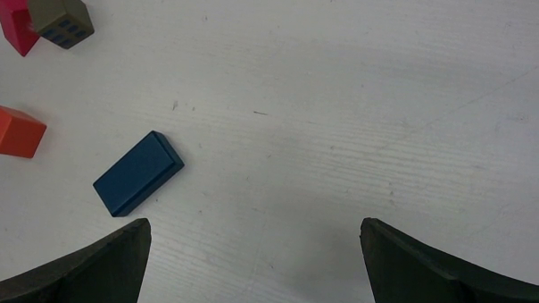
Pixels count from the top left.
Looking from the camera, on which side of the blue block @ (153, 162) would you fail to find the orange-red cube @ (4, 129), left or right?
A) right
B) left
A

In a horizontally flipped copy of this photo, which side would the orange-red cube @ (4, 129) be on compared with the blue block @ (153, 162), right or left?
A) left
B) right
B

